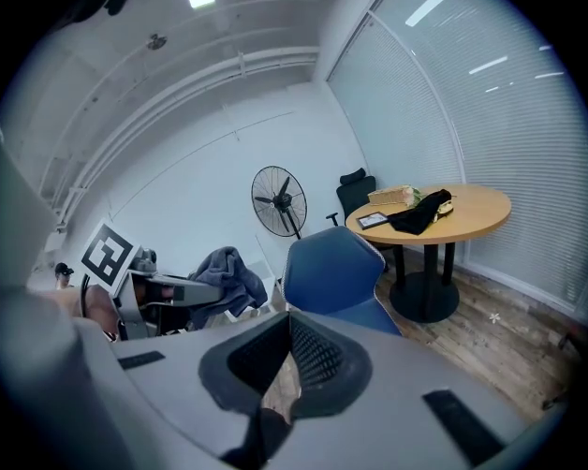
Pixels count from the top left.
Measured in 3D, the distance from the surface at <332, 154> to the surface at <264, 278> is 1.7 meters.
Measured in 3D, the distance from the surface at <271, 138> to the surface at <197, 233> is 1.5 meters.
Measured in 3D, the distance from the surface at <222, 205> to the surface at <275, 199> is 0.7 meters.
Between the surface at <332, 154> and the surface at <264, 278>, the one more in the foreground is the surface at <264, 278>.
Along the camera's viewing axis, the surface at <184, 210> is 1.5 meters out.
Measured from the camera, the surface at <197, 233> is 1.6 meters away.
